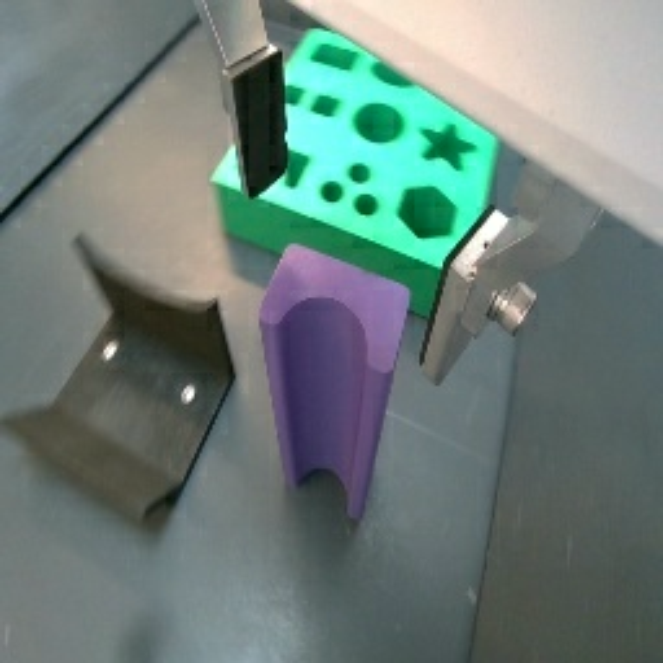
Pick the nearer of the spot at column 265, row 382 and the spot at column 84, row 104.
The spot at column 265, row 382.
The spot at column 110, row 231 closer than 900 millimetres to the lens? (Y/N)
Y.
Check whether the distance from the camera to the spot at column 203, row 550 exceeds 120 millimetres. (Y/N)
Y.
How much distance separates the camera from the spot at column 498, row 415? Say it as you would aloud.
Three hundred fifteen millimetres.
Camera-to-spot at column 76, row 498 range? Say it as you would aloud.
Two hundred eighty-five millimetres.
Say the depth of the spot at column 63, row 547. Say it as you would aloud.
Two hundred seventy-one millimetres.
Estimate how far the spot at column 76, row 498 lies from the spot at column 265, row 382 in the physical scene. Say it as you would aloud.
One hundred forty-eight millimetres.
